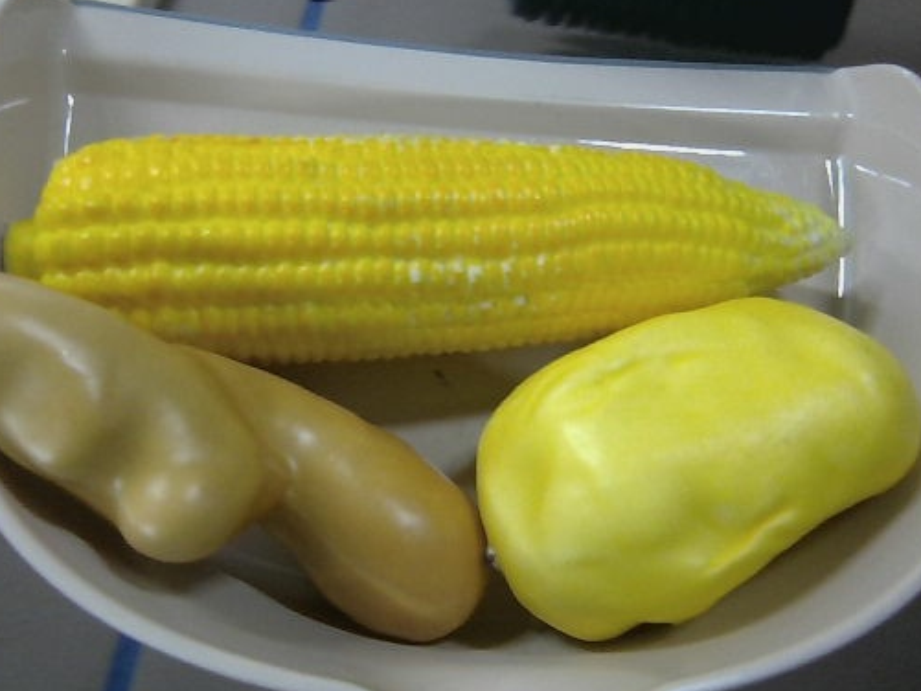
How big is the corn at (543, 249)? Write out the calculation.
True size ≈ 18.6 cm
Edge pixels: (6, 249), (842, 249)
Size in the image = 842 - 6 = 836 px
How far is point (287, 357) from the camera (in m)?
0.18
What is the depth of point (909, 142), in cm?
21.7
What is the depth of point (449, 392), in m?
0.21
